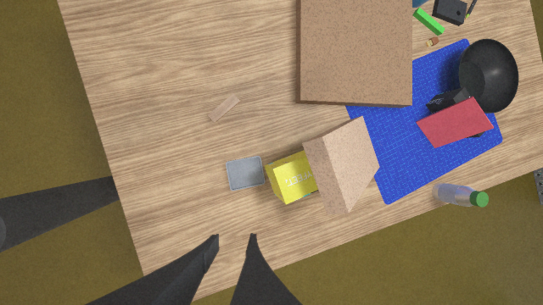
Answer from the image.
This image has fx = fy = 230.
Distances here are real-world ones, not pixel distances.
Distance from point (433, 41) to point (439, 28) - 3.2 cm
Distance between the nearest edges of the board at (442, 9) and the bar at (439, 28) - 1.7 cm
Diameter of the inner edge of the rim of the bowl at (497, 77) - 16.0 cm
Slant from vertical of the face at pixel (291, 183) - 90°
